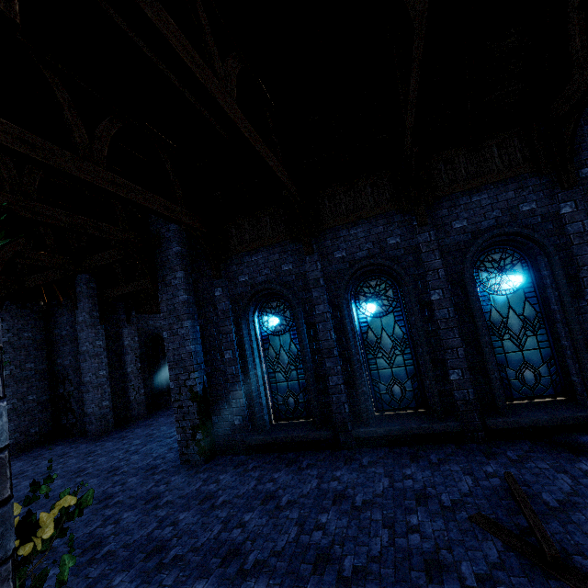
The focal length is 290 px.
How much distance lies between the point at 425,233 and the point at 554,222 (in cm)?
267

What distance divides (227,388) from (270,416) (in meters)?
1.55

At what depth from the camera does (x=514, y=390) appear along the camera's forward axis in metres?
7.01

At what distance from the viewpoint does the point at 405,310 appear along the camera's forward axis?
7.85 meters

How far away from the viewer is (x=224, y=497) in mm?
6449

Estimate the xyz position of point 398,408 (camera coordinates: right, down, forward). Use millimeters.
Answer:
(2757, 3024, 7773)

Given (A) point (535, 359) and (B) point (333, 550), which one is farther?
(A) point (535, 359)

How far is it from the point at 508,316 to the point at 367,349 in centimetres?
348

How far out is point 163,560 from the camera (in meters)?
4.83

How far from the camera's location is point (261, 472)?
23.9 feet

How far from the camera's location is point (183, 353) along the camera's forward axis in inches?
350

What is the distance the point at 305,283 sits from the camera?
8.34 m

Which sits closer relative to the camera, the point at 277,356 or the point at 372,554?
the point at 372,554

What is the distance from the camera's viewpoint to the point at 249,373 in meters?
8.41

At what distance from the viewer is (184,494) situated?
22.6ft

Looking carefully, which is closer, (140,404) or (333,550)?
(333,550)

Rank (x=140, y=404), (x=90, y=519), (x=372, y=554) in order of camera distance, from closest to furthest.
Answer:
(x=372, y=554), (x=90, y=519), (x=140, y=404)

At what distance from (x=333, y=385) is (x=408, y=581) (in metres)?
4.37

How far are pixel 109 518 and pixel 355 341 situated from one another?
687 cm

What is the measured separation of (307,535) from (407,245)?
254 inches

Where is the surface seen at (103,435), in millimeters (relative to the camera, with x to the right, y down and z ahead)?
(-9043, 6733, 13945)

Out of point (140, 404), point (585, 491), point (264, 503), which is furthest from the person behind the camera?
point (140, 404)

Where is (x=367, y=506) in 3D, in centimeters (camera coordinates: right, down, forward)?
(132, 380, 525)
